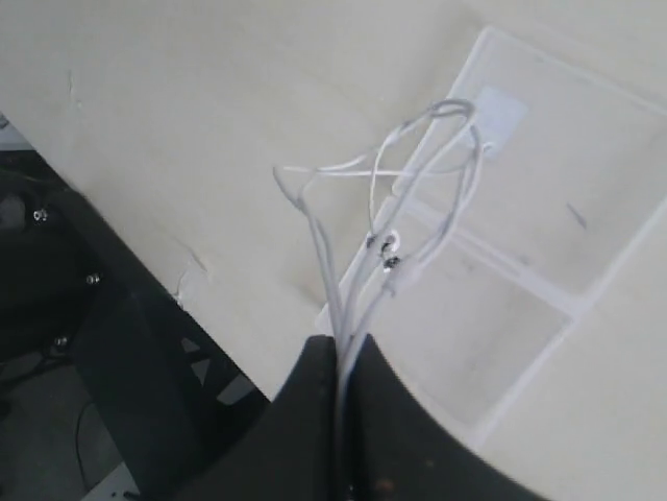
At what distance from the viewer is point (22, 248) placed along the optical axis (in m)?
0.363

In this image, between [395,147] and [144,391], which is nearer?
[395,147]

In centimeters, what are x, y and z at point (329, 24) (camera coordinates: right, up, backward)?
(-0.1, 11.8, -29.7)

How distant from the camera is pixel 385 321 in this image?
30.2cm

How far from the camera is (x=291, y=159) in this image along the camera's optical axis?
0.320 metres

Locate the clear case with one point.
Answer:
[583, 187]

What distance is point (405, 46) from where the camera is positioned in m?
0.277

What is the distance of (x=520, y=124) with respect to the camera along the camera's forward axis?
0.253 m

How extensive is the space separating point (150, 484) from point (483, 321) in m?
0.394

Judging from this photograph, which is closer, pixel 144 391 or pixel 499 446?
pixel 499 446

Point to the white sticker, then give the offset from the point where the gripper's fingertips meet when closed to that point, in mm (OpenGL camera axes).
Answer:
(498, 116), offset (82, 90, -138)

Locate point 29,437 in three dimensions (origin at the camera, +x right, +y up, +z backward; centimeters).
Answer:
(-123.9, -85.1, -212.3)

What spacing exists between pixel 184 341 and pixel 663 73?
39.8 centimetres

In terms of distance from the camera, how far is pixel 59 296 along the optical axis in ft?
1.216

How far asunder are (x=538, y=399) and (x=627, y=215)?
102mm

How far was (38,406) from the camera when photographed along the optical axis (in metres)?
2.065

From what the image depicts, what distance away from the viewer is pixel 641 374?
0.241 m

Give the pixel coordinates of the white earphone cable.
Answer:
(417,198)

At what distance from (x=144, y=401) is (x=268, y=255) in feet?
0.638

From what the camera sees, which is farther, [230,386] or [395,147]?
[230,386]
